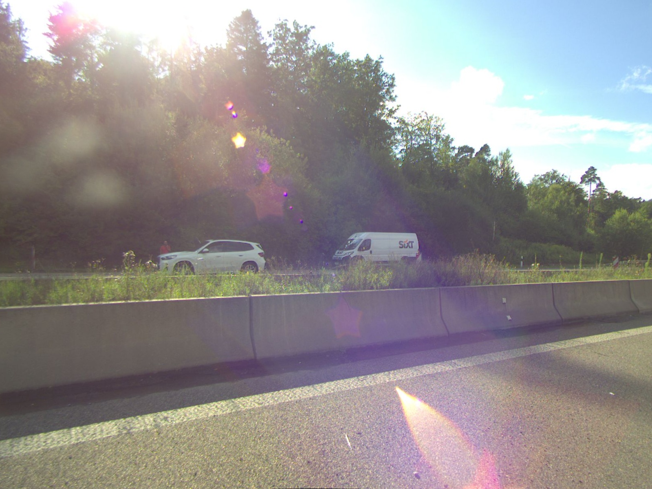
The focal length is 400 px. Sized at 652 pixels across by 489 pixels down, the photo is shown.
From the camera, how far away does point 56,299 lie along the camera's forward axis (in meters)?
4.41

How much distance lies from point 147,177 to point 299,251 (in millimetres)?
11265

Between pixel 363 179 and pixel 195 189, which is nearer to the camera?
pixel 195 189

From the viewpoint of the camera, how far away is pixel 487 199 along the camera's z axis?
7282 cm

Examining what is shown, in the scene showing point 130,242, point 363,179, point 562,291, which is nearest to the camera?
point 562,291

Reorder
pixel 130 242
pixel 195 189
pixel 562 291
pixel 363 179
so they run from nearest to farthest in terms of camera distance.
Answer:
pixel 562 291, pixel 130 242, pixel 195 189, pixel 363 179

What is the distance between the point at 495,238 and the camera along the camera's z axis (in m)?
42.8

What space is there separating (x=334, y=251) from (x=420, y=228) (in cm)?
1405

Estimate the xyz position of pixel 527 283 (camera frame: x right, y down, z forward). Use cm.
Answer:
(423, 78, 852)

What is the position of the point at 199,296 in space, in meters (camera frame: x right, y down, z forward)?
(-1.58, 0.62, 4.96)

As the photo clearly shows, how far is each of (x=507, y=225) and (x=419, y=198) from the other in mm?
19829

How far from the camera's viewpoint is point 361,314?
6222 mm

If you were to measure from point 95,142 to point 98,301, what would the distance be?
78.5 feet

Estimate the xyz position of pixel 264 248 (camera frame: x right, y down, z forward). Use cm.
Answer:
(-267, 18, 1738)

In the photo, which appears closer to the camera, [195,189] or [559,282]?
[559,282]

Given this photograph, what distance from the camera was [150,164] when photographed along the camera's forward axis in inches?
946

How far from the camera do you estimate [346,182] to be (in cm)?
3361

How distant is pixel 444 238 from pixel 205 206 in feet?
75.5

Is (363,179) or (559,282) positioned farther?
(363,179)

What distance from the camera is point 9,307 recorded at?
3.96m

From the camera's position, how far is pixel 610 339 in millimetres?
6837

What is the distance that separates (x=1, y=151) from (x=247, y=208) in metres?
14.4

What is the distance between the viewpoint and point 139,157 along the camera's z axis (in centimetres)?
2509
